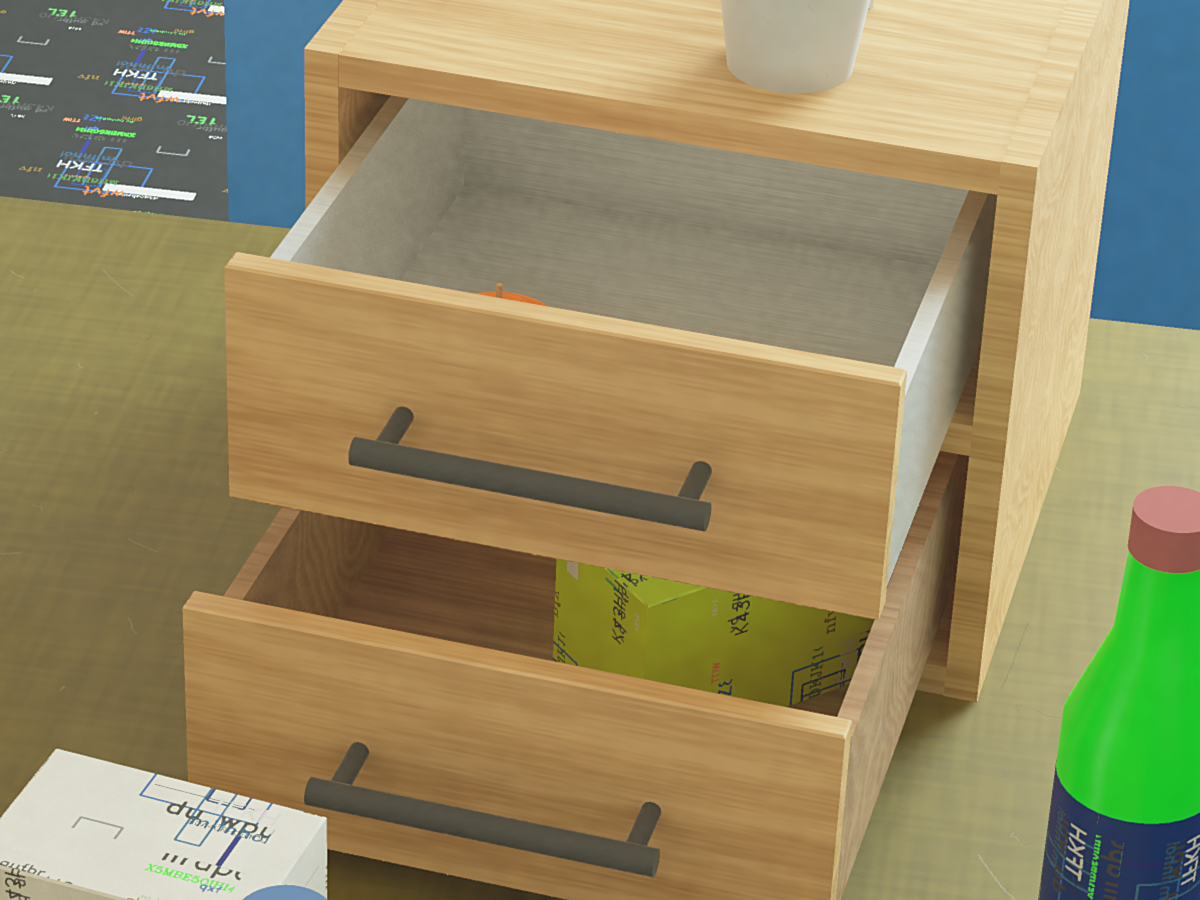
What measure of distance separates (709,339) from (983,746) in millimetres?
287

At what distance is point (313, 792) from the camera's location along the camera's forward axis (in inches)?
54.17

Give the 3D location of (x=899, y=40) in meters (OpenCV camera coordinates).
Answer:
(0.125, -0.171, 1.513)

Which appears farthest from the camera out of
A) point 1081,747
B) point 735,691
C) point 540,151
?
point 540,151

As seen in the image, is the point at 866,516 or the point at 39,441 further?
the point at 39,441

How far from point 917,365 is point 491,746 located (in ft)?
0.71

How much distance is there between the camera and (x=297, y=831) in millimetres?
1188

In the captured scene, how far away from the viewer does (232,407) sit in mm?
1401

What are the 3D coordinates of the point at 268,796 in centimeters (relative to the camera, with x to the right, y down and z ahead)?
(-13.0, 13.6, 142.9)

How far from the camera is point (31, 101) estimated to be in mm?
3324

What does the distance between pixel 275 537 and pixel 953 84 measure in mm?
331

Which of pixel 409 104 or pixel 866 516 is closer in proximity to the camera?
pixel 866 516

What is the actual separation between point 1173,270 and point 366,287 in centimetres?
127.1

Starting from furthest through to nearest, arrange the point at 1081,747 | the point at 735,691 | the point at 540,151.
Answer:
the point at 540,151
the point at 735,691
the point at 1081,747

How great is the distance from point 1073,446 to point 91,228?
52.3 centimetres

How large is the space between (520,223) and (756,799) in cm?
35.5

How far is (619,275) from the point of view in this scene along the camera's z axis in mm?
1579

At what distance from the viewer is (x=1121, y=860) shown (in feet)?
4.33

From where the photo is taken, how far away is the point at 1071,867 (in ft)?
4.38

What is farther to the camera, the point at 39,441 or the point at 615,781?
the point at 39,441

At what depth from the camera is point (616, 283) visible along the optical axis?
157.3 cm

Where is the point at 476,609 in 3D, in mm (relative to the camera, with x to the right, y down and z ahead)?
(-54, 69, 1575)

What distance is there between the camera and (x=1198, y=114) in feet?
8.09
